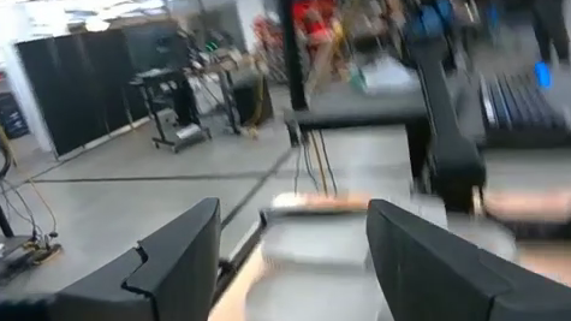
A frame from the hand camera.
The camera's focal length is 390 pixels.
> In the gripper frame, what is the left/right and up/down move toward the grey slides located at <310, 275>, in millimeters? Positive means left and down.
[-40, +198]
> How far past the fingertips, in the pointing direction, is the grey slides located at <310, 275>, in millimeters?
225
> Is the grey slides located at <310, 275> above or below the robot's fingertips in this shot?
below
